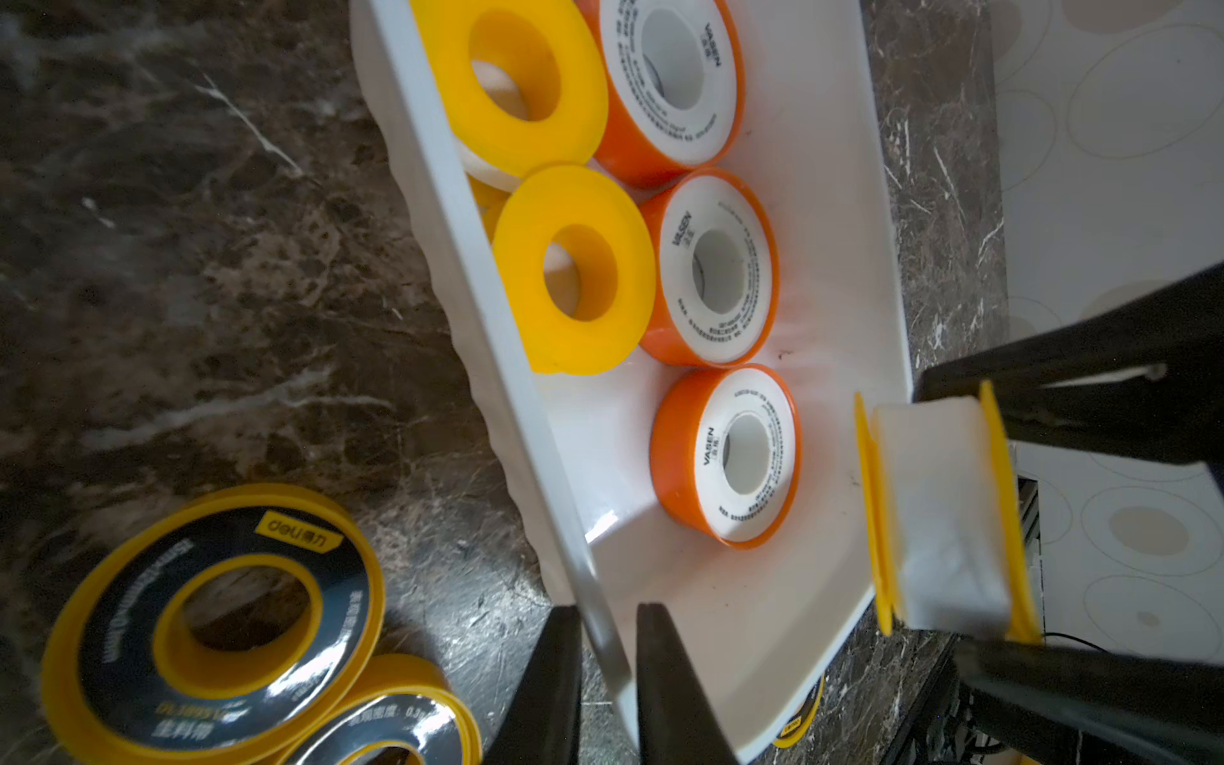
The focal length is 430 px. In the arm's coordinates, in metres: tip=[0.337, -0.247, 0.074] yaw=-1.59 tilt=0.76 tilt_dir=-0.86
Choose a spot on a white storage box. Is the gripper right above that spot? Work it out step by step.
White storage box: pixel (767, 607)
Where the gripper would land: (607, 624)
Error right in the picture ≈ 0.084 m
Error up in the picture ≈ -0.026 m (measured parallel to the ground, though from here the point appears above the landing spot)
Picture right, in the arm's axes = (cos(yaw), sin(yaw)) = (cos(-1.59), sin(-1.59)) = (-0.019, -1.000)
Picture up, in the arm's axes = (-sin(yaw), cos(yaw)) = (1.000, -0.019)
Move = error right × picture right + error up × picture up = 0.084 × (-0.019, -1.000) + (-0.026) × (1.000, -0.019) = (-0.028, -0.084) m
Goal = tip + move = (0.337, -0.247) + (-0.028, -0.084) = (0.309, -0.331) m
Length of the move = √((-0.028)² + (-0.084)²) = 0.089 m
Lined up (within 0.02 m)? 0.089 ≥ 0.02, so no
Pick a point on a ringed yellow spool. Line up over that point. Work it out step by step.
Ringed yellow spool: pixel (146, 699)
Where the gripper would land: (607, 624)
Error right in the picture ≈ -0.081 m
Error up in the picture ≈ -0.010 m
Picture right, in the arm's axes = (cos(yaw), sin(yaw)) = (cos(-1.59), sin(-1.59)) = (-0.019, -1.000)
Picture up, in the arm's axes = (-sin(yaw), cos(yaw)) = (1.000, -0.019)
Move = error right × picture right + error up × picture up = -0.081 × (-0.019, -1.000) + (-0.010) × (1.000, -0.019) = (-0.008, 0.081) m
Goal = tip + move = (0.337, -0.247) + (-0.008, 0.081) = (0.329, -0.166) m
Length of the move = √((-0.008)² + 0.081²) = 0.081 m
Already lined up (within 0.02 m)? 0.081 ≥ 0.02, so no
